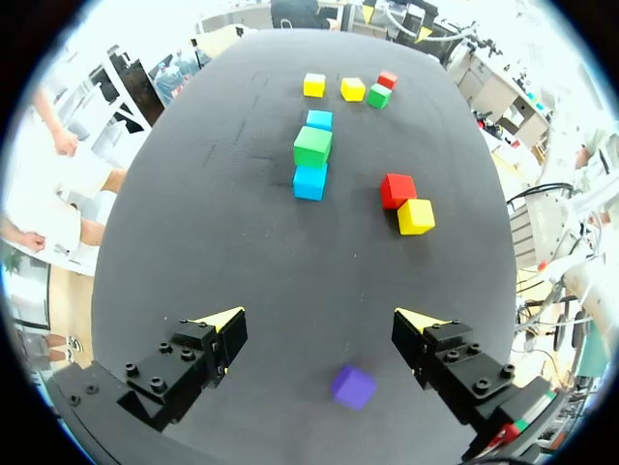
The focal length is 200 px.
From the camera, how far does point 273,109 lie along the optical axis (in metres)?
0.267

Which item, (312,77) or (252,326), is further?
(312,77)

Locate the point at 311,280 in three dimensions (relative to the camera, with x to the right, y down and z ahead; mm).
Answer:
(-7, 43, 198)

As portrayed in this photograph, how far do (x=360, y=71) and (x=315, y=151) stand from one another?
0.326 metres

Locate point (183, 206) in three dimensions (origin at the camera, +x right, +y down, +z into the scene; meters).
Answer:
(-0.170, -0.037, 0.213)

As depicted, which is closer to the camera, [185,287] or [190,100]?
[185,287]

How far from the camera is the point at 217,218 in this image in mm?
211

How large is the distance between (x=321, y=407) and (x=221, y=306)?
0.490ft

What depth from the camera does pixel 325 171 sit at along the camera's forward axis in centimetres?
19.9

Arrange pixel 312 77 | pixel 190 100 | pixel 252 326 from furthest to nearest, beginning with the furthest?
1. pixel 190 100
2. pixel 312 77
3. pixel 252 326

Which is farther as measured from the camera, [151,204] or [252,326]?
[151,204]

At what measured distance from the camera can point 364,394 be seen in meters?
0.138

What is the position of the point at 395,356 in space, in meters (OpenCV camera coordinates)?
(0.080, 0.125, 0.177)

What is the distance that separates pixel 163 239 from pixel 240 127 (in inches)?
7.45

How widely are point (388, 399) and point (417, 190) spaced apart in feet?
0.837

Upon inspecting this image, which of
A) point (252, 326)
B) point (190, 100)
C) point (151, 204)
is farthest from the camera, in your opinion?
point (190, 100)

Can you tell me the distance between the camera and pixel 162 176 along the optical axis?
0.224 metres

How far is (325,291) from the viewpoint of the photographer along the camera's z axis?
0.195 metres

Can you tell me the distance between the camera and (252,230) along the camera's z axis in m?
0.210

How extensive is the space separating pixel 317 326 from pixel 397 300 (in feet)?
0.283

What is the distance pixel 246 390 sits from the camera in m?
0.157

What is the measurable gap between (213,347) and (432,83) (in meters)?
0.609

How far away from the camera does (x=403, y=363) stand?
174 millimetres
